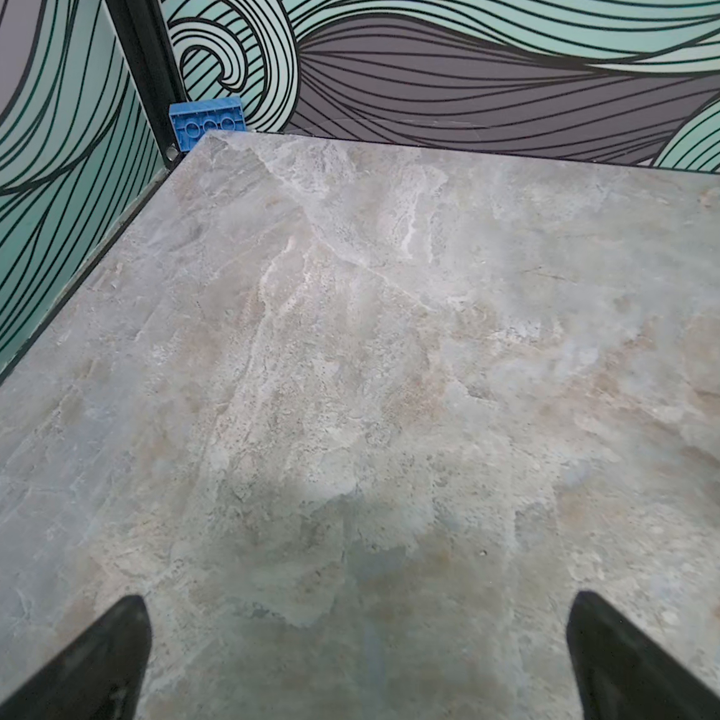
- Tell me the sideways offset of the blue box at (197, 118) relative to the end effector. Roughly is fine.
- Just about 15 cm to the left.
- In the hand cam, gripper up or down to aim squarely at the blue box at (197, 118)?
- Should be up.
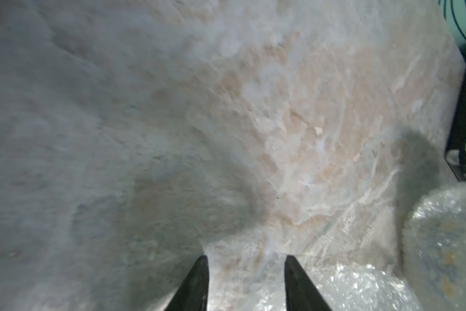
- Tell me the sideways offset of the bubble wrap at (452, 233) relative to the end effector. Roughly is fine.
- Just about 18 cm to the right.
